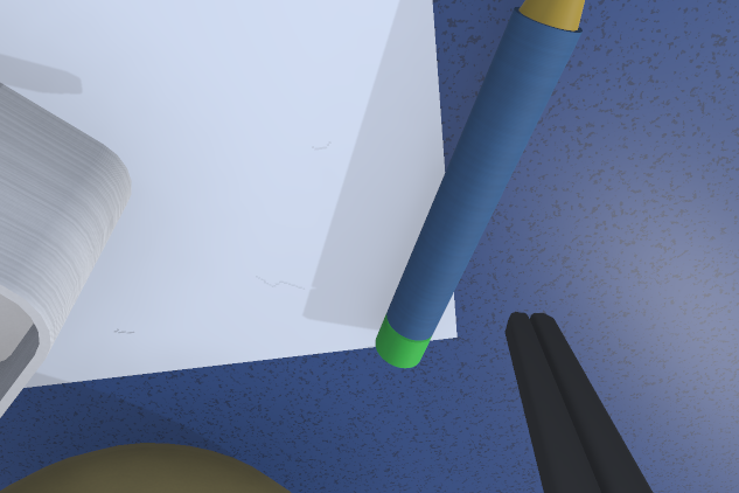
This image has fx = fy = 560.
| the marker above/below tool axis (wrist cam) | 21 mm up |
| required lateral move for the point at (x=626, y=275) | Right |
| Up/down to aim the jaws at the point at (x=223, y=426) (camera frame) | Down |
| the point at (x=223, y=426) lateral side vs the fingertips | Left |
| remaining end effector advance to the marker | 38 mm |
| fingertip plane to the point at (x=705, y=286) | 57 mm |
